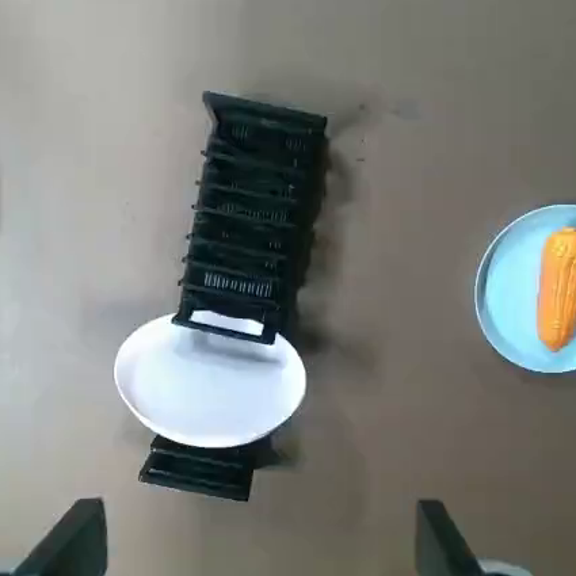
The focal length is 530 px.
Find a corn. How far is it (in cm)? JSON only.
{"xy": [563, 288], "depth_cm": 54.9}
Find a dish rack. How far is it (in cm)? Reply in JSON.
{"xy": [251, 224], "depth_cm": 54.7}
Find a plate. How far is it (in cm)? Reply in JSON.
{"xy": [508, 298], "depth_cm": 58.9}
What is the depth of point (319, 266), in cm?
59.0
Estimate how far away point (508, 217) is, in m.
0.58
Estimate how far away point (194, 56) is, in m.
0.56
